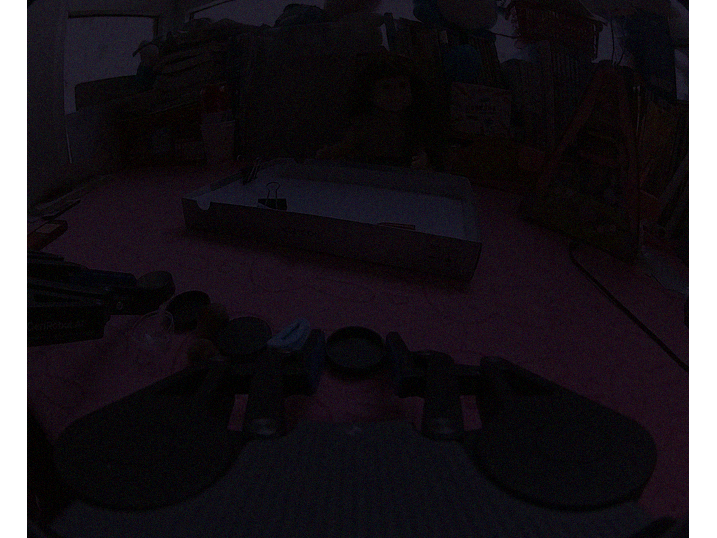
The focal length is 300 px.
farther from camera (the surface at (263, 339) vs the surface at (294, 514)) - the surface at (263, 339)
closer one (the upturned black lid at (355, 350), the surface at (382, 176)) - the upturned black lid at (355, 350)
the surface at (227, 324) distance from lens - 17.3 cm
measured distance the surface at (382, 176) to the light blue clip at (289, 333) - 33.0 cm
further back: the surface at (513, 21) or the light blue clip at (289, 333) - the surface at (513, 21)
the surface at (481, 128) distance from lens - 50.1 cm
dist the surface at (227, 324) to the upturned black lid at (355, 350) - 7.9 cm
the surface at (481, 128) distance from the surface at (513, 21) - 29.0 cm
